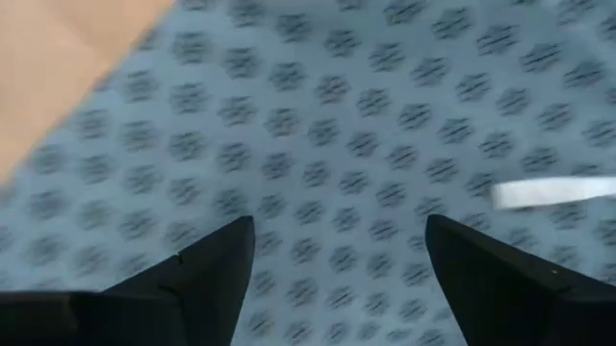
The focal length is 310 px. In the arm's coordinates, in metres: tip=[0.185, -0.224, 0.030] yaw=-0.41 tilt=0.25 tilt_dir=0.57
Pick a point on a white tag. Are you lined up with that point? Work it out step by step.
White tag: pixel (553, 192)
Where the gripper would land: (328, 212)
Gap right in the image ~ 0.096 m
Gap up in the image ~ 0.008 m
Image right, in the arm's axes = (cos(yaw), sin(yaw)) = (cos(-0.41), sin(-0.41)) = (0.917, -0.399)
Image up, in the arm's axes = (-sin(yaw), cos(yaw)) = (0.399, 0.917)
Move = gap right * image right + gap up * image up = 0.096 * (0.917, -0.399) + 0.008 * (0.399, 0.917) = (0.091, -0.031) m
Goal = tip + move = (0.185, -0.224) + (0.091, -0.031) = (0.276, -0.255) m
Distance to move = sqrt(0.091**2 + (-0.031)**2) = 0.096 m
Lined up (within 0.02 m)? 0.096 >= 0.02, so no
